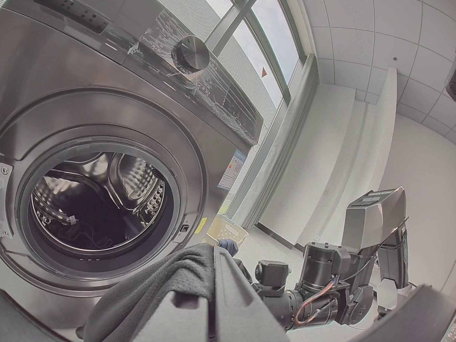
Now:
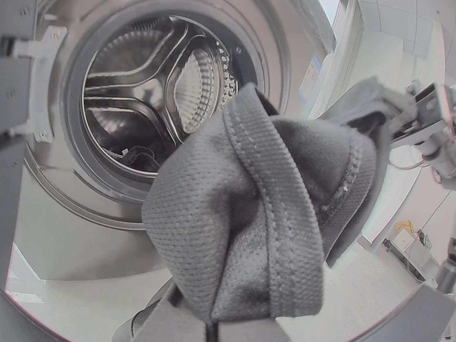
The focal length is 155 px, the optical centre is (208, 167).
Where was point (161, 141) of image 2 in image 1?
[105, 206]
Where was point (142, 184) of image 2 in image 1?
[79, 260]
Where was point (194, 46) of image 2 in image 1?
hidden
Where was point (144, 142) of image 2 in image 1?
[89, 208]
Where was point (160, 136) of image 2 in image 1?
[104, 202]
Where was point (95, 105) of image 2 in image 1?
[47, 174]
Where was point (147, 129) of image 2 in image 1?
[92, 198]
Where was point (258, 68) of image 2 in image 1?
[171, 182]
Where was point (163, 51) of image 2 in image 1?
hidden
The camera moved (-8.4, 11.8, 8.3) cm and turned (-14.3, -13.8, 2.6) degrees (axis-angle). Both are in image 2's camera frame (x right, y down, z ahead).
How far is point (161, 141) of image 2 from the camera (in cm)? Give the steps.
Same point in image 1: (105, 206)
Lens distortion: too large to triangulate
Estimated depth ≈ 51.2 cm
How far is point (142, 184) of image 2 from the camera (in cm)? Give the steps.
Same point in image 1: (79, 260)
Lens distortion: too large to triangulate
Estimated depth ≈ 27.9 cm
